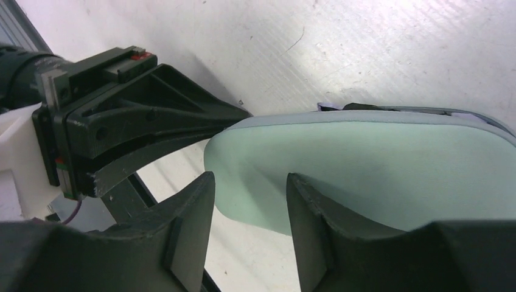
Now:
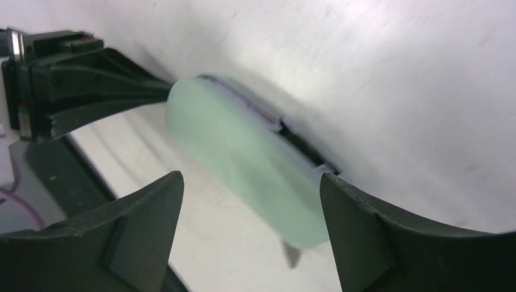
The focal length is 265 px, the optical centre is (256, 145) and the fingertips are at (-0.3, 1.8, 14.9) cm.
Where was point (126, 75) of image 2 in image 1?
[183, 101]
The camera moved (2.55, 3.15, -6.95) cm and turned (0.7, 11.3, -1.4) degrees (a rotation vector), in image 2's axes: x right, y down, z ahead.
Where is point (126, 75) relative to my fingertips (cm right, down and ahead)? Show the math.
Same point in image 1: (183, 101)
Lens distortion: too large to triangulate
Estimated depth ≈ 24.3 cm
Right of the camera = (x - centre x) · depth / focal length = (126 - 256) · 24.3 / 265 = -11.9 cm
Down from the camera = (y - centre y) · depth / focal length = (75 - 145) · 24.3 / 265 = -6.4 cm
Offset = (right, down, depth) - fingertips = (-11.9, -6.4, 24.3) - (-0.3, 1.8, 14.9) = (-11.6, -8.2, 9.4) cm
If I closed now, would that point be between the fingertips? no
